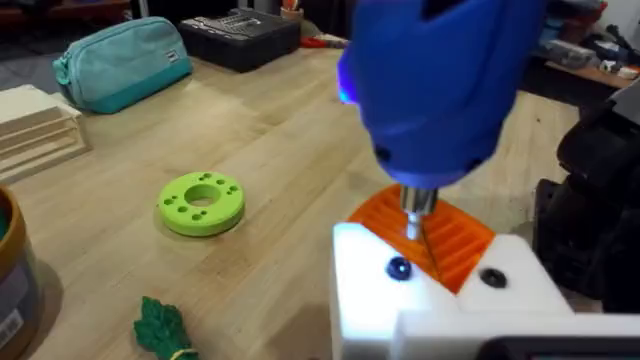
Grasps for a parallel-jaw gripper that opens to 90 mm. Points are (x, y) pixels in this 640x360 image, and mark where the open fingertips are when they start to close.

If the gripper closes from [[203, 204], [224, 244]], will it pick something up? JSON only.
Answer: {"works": true}

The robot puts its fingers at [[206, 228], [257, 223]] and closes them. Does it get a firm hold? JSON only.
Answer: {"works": false, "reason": "finger_hits_object"}

